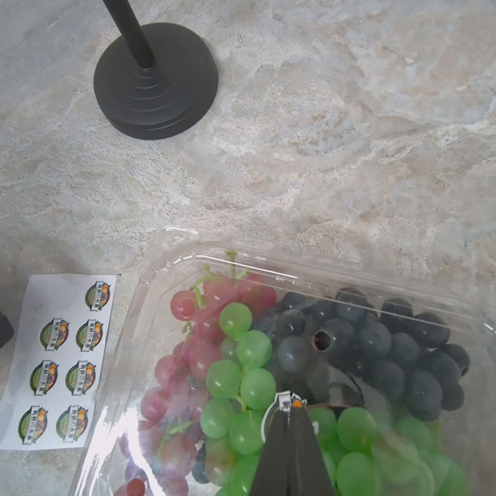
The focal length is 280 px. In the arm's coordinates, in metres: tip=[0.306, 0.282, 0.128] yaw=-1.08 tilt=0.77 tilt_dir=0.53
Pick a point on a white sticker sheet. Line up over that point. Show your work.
White sticker sheet: pixel (32, 387)
Spot straight below the gripper: (295, 388)
Offset right in the picture ≈ -0.201 m
Offset up in the picture ≈ -0.001 m
Picture right, in the arm's axes = (cos(yaw), sin(yaw)) = (cos(-1.08), sin(-1.08)) = (0.471, -0.882)
Picture up, in the arm's axes = (-sin(yaw), cos(yaw)) = (0.882, 0.471)
Move = offset right * picture right + offset up * picture up = -0.201 * (0.471, -0.882) + (-0.001) * (0.882, 0.471) = (-0.096, 0.177) m
Goal = tip + move = (0.306, 0.282) + (-0.096, 0.177) = (0.210, 0.459) m
Distance to move = sqrt((-0.096)^2 + 0.177^2) = 0.201 m
Already lined up (within 0.02 m)? 0.201 >= 0.02, so no
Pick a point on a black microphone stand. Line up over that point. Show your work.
Black microphone stand: pixel (155, 81)
Spot straight below the gripper: (295, 388)
Offset right in the picture ≈ -0.126 m
Offset up in the picture ≈ 0.242 m
Picture right, in the arm's axes = (cos(yaw), sin(yaw)) = (cos(-1.08), sin(-1.08)) = (0.471, -0.882)
Picture up, in the arm's axes = (-sin(yaw), cos(yaw)) = (0.882, 0.471)
Move = offset right * picture right + offset up * picture up = -0.126 * (0.471, -0.882) + 0.242 * (0.882, 0.471) = (0.154, 0.225) m
Goal = tip + move = (0.306, 0.282) + (0.154, 0.225) = (0.460, 0.507) m
Distance to move = sqrt(0.154^2 + 0.225^2) = 0.273 m
Already lined up (within 0.02 m)? 0.273 >= 0.02, so no
